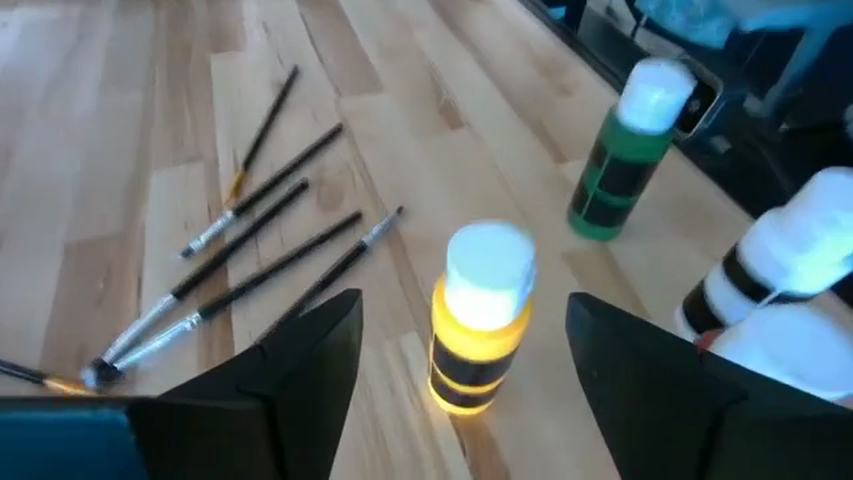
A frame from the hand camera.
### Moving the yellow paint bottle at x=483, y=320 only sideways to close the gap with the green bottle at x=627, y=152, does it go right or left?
Right.

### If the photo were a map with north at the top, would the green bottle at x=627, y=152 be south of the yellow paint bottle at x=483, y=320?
No.

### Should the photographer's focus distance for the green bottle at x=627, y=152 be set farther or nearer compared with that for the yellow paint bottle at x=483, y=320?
Farther.

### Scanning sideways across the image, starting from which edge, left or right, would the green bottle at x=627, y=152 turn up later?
Left.

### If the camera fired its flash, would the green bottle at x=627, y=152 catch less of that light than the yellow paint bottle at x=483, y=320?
Yes.

